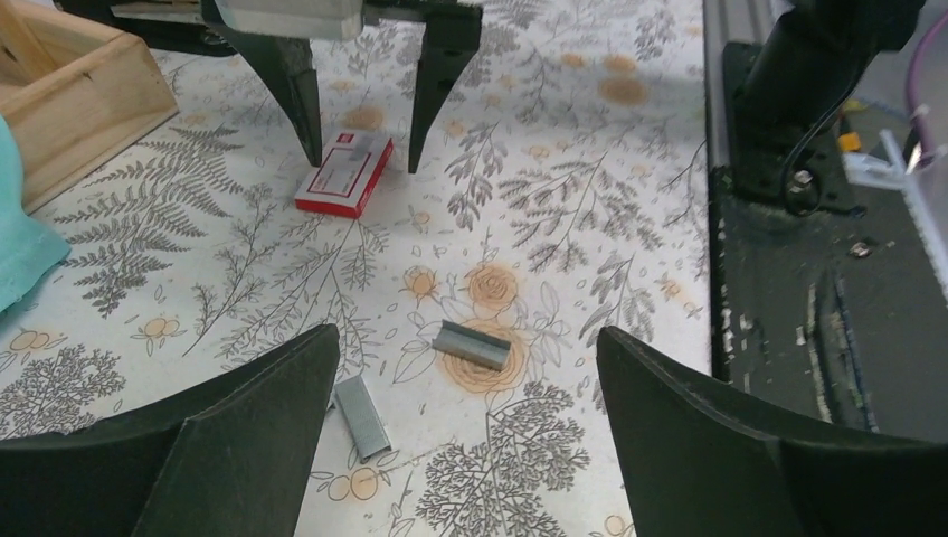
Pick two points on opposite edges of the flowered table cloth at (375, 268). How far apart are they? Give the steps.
Physical span ≈ 35.9 cm
Endpoints: (57, 268), (707, 268)
Span in pixels = 707 − 57 = 650 px
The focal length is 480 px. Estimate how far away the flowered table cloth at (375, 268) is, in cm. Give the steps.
Distance from the camera = focal length × physical span / span in pixels = 480 × 35.9 / 650 = 26.5 cm
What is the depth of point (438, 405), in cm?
21.8
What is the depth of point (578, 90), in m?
0.380
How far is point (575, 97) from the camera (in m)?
0.372
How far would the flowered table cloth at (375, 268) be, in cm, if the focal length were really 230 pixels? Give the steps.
Distance from the camera = focal length × physical span / span in pixels = 230 × 35.9 / 650 = 12.7 cm
